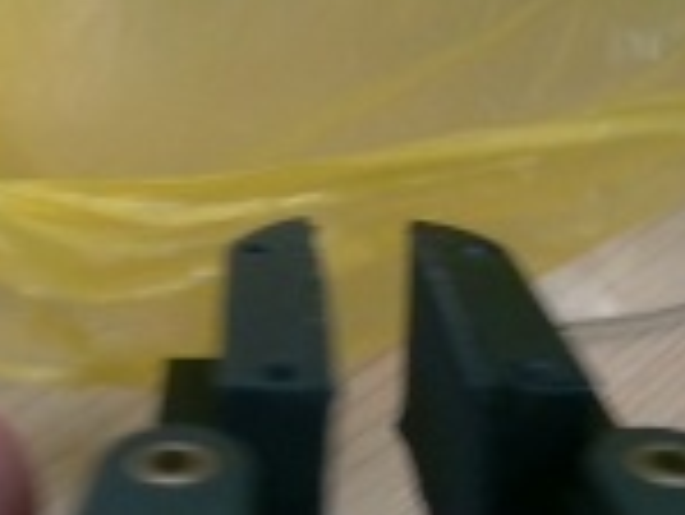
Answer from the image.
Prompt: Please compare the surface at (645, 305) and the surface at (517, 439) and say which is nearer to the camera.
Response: The surface at (517, 439)

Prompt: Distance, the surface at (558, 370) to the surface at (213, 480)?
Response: 1.2 inches

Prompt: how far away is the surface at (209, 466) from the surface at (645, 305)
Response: 4.2 inches

